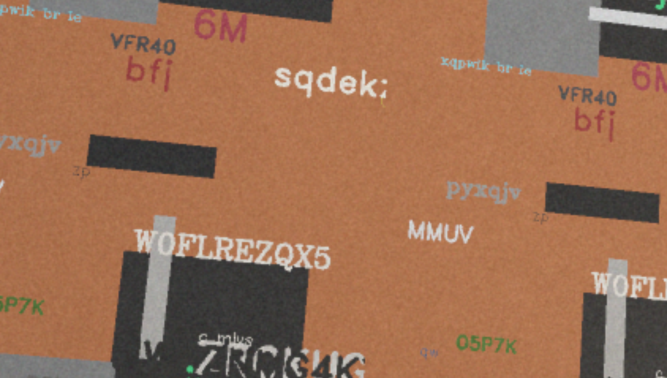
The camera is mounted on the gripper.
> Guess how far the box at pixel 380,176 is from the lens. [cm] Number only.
18.0
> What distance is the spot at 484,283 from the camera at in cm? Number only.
18.0
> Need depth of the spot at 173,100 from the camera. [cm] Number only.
17.9
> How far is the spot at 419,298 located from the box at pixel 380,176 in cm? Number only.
2.0
